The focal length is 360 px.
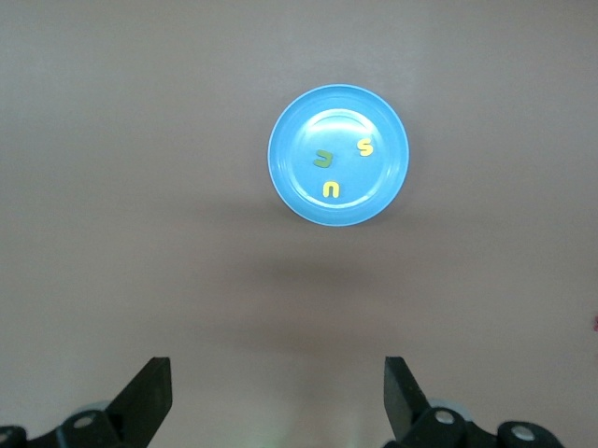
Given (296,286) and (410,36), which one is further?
(296,286)

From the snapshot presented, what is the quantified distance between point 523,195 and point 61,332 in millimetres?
805

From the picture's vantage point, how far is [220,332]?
2.036 ft

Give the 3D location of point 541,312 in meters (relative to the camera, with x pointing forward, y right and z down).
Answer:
(0.567, 0.378, 0.133)

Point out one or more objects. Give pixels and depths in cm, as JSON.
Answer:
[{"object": "blue plate", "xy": [294, 127], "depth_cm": 52.1}]

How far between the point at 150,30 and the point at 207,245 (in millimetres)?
325

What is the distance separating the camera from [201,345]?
63.0 cm

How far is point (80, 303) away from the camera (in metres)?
0.63

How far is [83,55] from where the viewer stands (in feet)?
1.74

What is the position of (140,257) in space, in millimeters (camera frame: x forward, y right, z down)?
(599, -268, 48)

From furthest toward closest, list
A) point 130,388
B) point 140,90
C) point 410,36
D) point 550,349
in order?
1. point 550,349
2. point 140,90
3. point 410,36
4. point 130,388

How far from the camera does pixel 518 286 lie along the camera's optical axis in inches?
22.02

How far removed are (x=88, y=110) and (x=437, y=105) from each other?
0.52 meters

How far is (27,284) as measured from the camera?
2.068ft

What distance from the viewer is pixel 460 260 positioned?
557mm

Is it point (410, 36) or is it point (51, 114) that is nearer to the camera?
point (410, 36)

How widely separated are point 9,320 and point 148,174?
0.40 m

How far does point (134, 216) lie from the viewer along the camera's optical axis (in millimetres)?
582
